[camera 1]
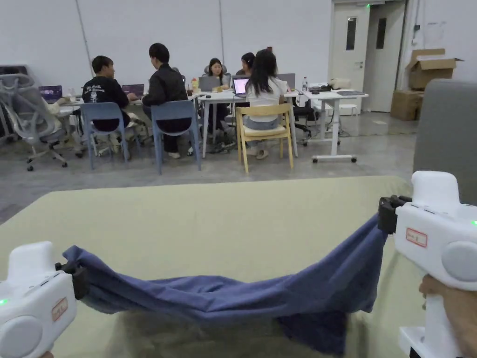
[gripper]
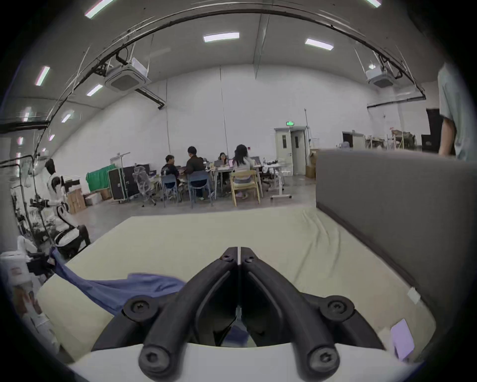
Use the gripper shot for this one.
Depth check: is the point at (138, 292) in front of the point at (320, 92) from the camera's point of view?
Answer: yes
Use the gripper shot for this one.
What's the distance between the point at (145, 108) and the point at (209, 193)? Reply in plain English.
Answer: Measured in 3D, the distance from the point at (145, 108) to the point at (209, 193) is 19.5 feet.
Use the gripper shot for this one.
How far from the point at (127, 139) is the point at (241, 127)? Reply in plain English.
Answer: The segment joining the point at (241, 127) and the point at (127, 139) has a length of 18.8 feet.
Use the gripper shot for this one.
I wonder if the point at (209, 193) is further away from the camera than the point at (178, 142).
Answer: no
